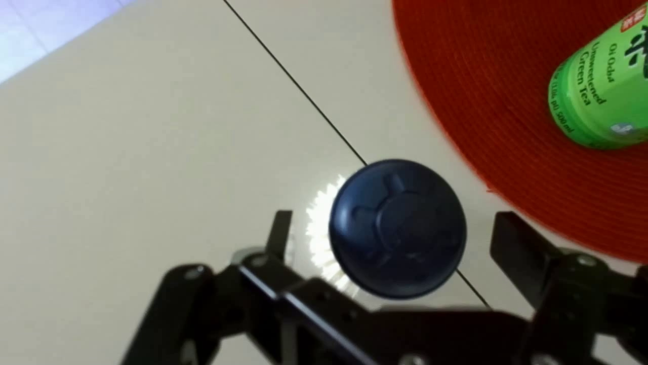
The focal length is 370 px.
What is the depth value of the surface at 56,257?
20.7cm
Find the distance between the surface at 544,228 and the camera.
22.8cm
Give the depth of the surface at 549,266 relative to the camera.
12.3cm
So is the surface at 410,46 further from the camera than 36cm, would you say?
no
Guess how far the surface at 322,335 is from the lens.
8.2cm
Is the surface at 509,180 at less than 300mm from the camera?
yes
